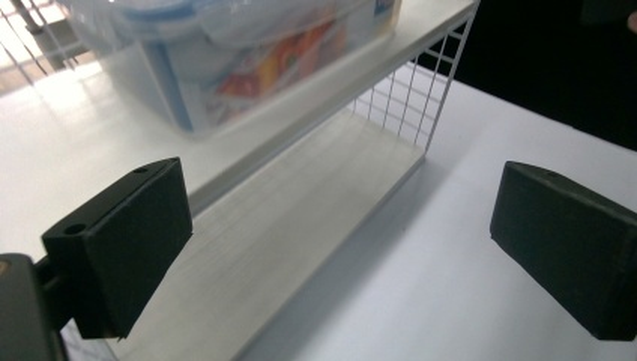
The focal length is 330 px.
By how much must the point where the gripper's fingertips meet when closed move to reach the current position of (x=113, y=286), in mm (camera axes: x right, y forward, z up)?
(-50, -48, -19)

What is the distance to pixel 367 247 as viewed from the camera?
1.156 feet

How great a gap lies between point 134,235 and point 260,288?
25.6 centimetres

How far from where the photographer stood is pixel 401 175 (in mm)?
399

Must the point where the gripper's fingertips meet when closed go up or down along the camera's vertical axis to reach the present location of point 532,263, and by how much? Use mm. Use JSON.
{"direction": "down", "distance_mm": 19}

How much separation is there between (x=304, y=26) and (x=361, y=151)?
26.9 centimetres

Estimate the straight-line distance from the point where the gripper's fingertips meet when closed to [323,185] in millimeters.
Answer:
277

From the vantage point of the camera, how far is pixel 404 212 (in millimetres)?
382

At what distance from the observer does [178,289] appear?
0.307m

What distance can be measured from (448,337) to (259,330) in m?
0.170

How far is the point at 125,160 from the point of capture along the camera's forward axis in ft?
0.516

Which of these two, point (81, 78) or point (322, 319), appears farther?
point (322, 319)

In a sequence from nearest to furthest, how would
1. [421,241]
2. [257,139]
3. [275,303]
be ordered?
[257,139]
[275,303]
[421,241]

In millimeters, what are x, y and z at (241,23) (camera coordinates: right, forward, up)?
(-32, 136, 66)

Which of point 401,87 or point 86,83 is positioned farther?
point 401,87

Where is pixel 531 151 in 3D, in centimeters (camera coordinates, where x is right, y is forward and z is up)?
(29.5, 45.0, 4.1)

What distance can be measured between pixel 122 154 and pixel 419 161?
1.145 feet

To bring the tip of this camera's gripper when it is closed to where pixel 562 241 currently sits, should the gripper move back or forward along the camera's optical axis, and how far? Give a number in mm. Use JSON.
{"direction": "back", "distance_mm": 39}

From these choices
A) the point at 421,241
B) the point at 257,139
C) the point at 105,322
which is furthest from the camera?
the point at 421,241

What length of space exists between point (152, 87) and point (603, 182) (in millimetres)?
516

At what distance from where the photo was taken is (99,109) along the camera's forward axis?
0.600ft

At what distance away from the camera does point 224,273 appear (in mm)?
318

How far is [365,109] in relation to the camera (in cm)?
50.0

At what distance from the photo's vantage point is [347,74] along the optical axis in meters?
0.206

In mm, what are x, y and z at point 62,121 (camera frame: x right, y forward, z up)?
(-140, 176, 33)

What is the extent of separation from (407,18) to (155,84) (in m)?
0.204

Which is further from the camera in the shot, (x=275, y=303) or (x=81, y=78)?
(x=275, y=303)
